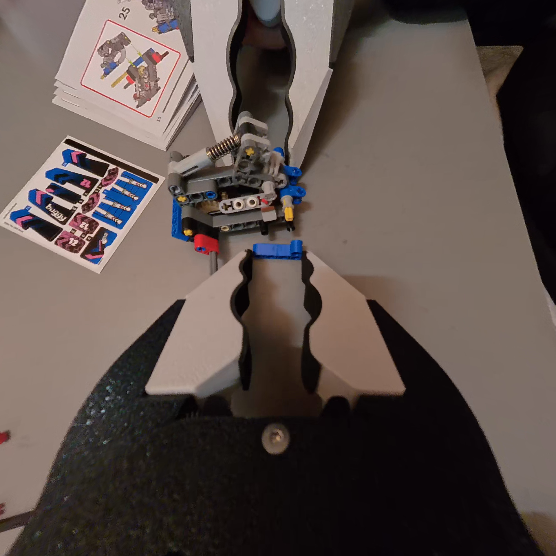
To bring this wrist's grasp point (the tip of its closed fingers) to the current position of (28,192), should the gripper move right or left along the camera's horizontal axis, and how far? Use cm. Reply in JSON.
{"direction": "left", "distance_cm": 17.5}

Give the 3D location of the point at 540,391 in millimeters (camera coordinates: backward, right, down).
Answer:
(-135, 152, 66)

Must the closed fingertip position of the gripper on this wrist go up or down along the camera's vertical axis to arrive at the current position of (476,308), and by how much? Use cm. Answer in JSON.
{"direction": "down", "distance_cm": 3.4}

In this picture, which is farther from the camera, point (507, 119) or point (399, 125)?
point (507, 119)

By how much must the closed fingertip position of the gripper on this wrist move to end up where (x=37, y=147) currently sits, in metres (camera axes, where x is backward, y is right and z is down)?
(-0.021, -0.179, -0.083)

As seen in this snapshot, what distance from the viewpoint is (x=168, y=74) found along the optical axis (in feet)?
0.57

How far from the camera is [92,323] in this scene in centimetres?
14.3

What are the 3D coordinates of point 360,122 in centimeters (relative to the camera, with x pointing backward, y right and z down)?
(-18.2, 6.5, -12.1)

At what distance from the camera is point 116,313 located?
0.474ft

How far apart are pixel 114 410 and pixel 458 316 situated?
177mm

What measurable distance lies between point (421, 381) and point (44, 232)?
0.23 m

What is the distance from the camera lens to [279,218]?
14.4 centimetres

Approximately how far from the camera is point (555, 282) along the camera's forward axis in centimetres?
19.1

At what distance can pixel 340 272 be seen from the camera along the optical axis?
0.15 m

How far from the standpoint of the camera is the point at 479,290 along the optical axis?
0.15 m

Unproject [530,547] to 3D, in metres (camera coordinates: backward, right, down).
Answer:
(-0.040, 0.043, 0.046)

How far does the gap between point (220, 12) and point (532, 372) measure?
0.26m

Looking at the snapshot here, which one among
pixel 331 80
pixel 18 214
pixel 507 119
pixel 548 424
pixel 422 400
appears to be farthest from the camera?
pixel 507 119

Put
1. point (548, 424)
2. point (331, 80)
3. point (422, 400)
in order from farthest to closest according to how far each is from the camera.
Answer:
point (331, 80) → point (548, 424) → point (422, 400)

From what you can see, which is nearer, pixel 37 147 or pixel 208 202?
pixel 208 202

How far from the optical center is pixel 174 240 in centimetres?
15.7

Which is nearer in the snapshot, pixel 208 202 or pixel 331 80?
pixel 208 202

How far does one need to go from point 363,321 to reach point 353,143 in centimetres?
15.2

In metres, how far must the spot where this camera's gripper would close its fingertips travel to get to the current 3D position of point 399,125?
0.14

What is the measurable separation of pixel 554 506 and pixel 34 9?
0.52 m

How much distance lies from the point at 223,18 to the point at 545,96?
26.1 centimetres

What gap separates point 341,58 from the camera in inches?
7.80
